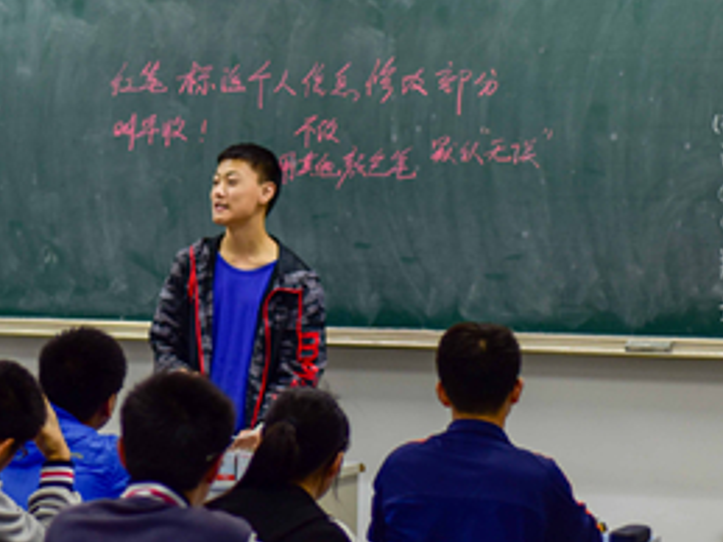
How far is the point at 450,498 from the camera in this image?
123 inches

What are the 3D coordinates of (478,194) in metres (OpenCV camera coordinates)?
(0.34, -0.22, 4.55)

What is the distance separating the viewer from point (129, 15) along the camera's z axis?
4742 mm

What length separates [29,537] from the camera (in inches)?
102

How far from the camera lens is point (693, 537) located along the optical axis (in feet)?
14.7

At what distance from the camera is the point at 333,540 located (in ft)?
8.41

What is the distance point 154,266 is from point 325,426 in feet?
7.08

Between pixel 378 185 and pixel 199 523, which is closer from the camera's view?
pixel 199 523

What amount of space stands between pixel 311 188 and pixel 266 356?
0.72 metres

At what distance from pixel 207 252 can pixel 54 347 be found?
98 centimetres

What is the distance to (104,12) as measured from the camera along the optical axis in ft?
15.6

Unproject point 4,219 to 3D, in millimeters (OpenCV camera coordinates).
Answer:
(-1126, -163, 4850)

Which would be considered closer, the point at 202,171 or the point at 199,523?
the point at 199,523

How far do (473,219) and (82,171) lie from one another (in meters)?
1.22

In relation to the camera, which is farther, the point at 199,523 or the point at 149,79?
the point at 149,79

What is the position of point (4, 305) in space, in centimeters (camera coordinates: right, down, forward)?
(-113, 11, 485)

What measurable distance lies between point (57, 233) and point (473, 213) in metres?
1.30

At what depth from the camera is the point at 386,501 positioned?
3212mm

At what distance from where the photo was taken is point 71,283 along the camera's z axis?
4.81 metres

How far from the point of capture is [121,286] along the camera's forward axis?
4776 millimetres

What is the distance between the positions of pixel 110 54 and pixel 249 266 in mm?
1025
